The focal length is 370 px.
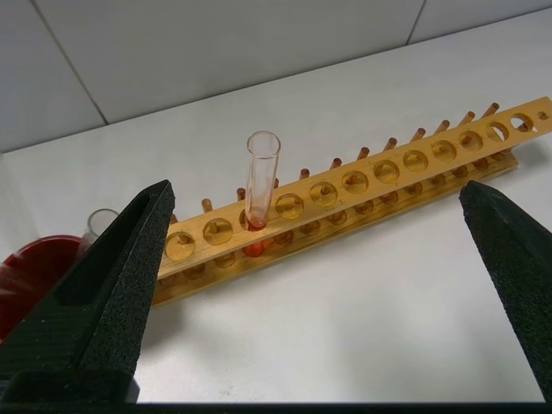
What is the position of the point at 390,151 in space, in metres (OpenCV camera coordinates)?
(0.098, -0.048, 0.315)

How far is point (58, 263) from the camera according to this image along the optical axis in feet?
0.940

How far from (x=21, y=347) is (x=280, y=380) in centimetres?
28.6

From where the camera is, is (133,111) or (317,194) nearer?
(317,194)

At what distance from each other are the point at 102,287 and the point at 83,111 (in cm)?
37.8

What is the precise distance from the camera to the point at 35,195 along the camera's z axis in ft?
1.262

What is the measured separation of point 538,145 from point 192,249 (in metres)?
0.425

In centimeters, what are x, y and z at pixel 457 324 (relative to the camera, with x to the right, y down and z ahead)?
(17.1, 11.0, 34.3)

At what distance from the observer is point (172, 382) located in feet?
1.045

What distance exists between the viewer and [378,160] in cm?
31.0

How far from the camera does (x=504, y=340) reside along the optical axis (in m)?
0.338

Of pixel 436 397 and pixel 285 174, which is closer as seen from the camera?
pixel 436 397

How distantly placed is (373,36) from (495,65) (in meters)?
0.177

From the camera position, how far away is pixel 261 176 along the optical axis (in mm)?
216

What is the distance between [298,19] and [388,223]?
0.786 ft

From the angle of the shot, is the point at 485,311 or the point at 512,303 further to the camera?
the point at 485,311

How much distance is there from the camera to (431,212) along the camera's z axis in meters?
0.392

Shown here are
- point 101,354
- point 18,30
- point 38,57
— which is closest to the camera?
point 101,354

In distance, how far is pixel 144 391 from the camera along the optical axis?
12.40 inches

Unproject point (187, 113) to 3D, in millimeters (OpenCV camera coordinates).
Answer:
(-102, -108, 431)

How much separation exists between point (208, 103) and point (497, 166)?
33.7cm

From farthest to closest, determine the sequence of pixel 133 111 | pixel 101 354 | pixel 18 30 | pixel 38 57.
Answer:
1. pixel 133 111
2. pixel 38 57
3. pixel 18 30
4. pixel 101 354

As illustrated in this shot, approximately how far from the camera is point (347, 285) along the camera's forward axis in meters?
0.357
